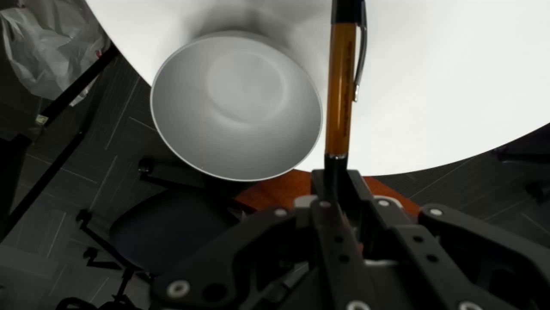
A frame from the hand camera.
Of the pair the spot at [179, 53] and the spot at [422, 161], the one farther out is the spot at [422, 161].
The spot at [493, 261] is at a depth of 4.0 inches.
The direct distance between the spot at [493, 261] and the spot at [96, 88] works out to 56.3 inches.
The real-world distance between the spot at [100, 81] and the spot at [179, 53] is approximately 45.4 inches.
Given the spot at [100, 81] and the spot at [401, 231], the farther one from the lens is the spot at [100, 81].
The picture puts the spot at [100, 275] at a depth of 88.8 inches.
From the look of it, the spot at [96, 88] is 49.4 inches from the camera.
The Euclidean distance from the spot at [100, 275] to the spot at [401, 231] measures 104.4 inches.
